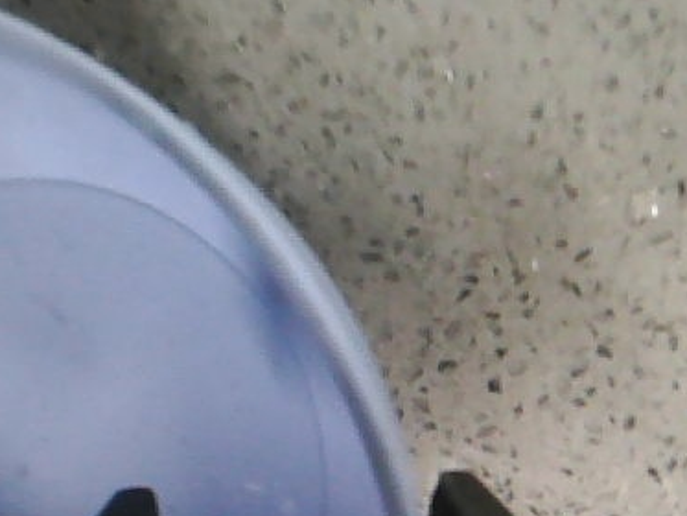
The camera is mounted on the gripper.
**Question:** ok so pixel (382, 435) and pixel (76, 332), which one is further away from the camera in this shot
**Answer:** pixel (76, 332)

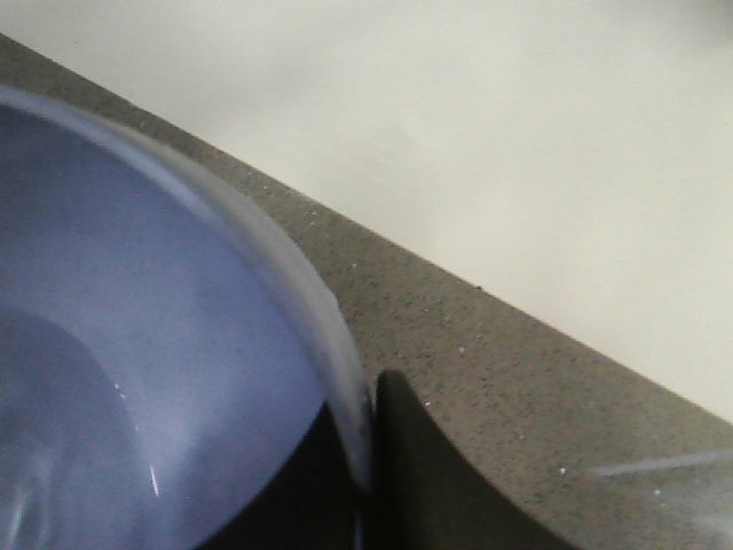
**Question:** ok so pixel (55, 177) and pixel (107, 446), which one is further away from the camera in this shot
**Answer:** pixel (107, 446)

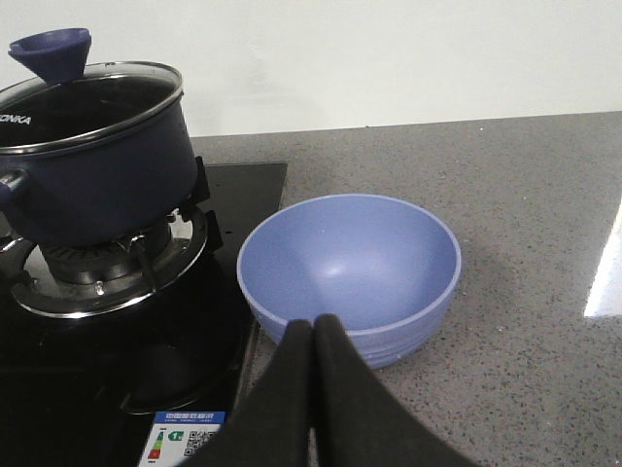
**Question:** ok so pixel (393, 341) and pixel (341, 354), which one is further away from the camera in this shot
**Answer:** pixel (393, 341)

